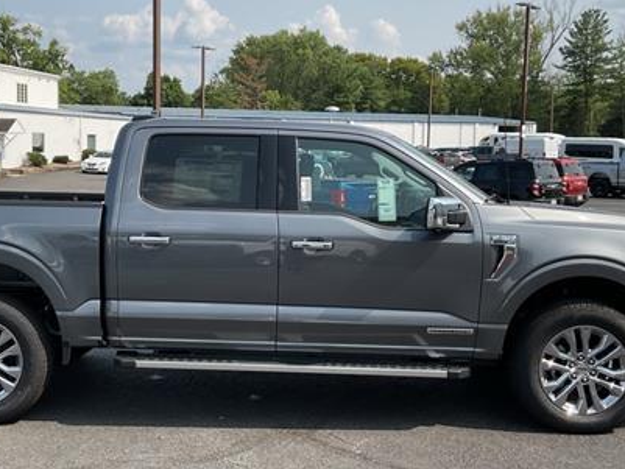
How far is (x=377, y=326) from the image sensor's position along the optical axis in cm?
506

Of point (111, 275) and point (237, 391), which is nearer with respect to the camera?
point (111, 275)

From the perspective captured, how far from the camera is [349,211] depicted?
201 inches

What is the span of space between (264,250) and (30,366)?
165cm

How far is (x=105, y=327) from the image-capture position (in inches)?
200

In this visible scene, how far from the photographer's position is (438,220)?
491cm

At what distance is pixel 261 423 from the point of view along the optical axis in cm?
529

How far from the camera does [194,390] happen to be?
5.95 m

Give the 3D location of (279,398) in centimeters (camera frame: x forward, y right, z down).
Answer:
(582, -23, 114)

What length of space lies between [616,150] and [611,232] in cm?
2976

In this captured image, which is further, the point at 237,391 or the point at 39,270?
the point at 237,391

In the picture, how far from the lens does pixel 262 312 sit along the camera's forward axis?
198 inches

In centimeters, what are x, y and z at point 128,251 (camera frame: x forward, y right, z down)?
(499, -112, 11)

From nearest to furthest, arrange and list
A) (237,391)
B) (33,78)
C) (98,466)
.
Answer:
(98,466)
(237,391)
(33,78)

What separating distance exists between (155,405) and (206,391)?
453mm

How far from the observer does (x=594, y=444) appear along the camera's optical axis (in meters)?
5.04

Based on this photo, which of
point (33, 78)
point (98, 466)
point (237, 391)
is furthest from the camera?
point (33, 78)

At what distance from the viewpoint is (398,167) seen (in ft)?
16.9

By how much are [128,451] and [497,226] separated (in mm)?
2552

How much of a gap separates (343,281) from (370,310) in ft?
0.80

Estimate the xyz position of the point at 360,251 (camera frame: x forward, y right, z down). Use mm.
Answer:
(4999, 287, 101)

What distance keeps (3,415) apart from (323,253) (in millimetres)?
2241

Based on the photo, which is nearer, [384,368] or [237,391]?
[384,368]
